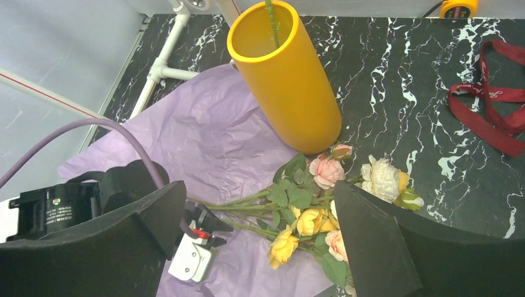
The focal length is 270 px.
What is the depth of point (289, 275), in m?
0.47
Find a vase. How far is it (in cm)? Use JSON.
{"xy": [283, 74], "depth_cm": 30.8}
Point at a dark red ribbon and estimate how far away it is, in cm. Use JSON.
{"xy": [496, 133], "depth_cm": 41.9}
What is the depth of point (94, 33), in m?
0.81
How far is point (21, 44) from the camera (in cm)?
66.9
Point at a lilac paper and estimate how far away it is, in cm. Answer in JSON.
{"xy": [205, 134], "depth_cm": 60.4}
